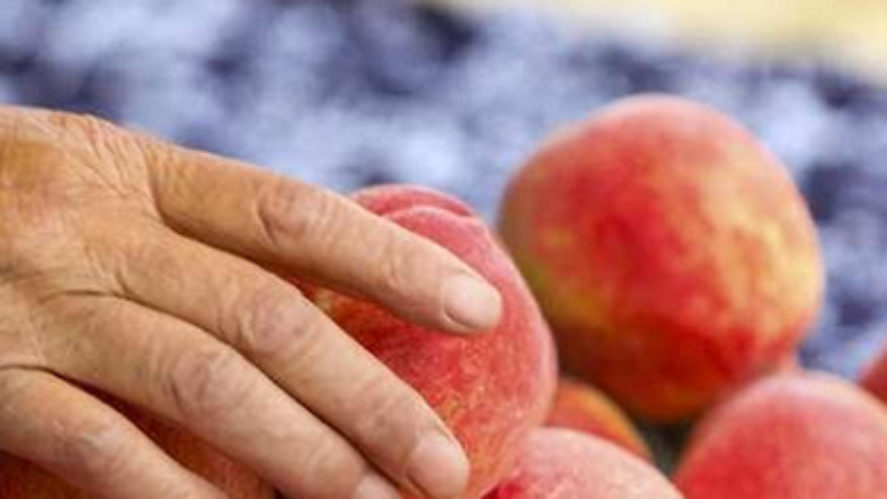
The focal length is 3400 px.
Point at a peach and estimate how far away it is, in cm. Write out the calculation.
Location: (457, 363)
Opposite edges: (416, 190), (493, 481)
Apparent size = √((493 - 416)² + (481 - 190)²) = 301 px
True size ≈ 7.0 cm
Distance from the camera = focal length × true size / apparent size = 3400 × 7.0 / 301 = 79.1 cm
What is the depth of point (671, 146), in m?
0.910
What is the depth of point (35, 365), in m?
0.753
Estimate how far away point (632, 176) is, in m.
0.901
